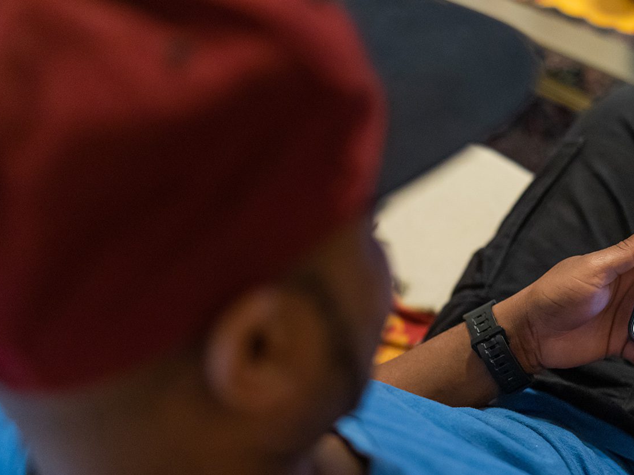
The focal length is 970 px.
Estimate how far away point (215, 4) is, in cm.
38.1
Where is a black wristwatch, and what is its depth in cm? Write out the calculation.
Location: (494, 349)
Opposite edges: (473, 309), (517, 391)
Span in pixels = √((517 - 473)² + (391 - 309)²) = 93 px
Real span ≈ 7.0 cm
Distance = focal length · real span / span in pixels = 970 · 7.0 / 93 = 73.0 cm
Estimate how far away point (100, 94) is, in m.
0.369
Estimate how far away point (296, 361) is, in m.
0.429
